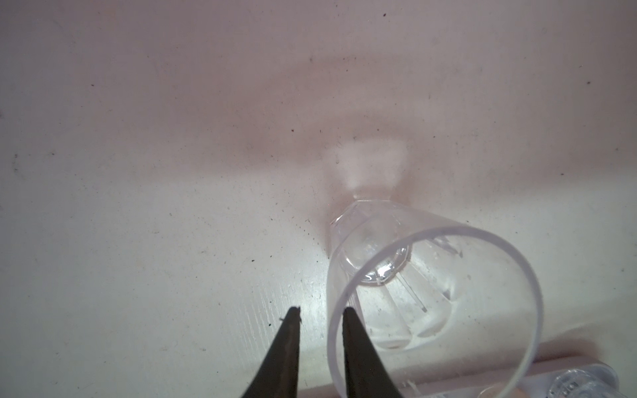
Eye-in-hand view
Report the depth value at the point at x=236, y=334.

17.4 cm

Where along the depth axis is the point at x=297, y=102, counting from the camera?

14.4 cm

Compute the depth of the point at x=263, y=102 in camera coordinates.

14.3 cm

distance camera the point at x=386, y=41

14.1 cm

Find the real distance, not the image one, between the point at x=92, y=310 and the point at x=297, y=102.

20.3 cm

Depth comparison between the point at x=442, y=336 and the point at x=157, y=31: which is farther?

the point at x=442, y=336

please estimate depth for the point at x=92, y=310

16.1 cm

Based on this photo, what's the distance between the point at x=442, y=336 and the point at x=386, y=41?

21.9 cm

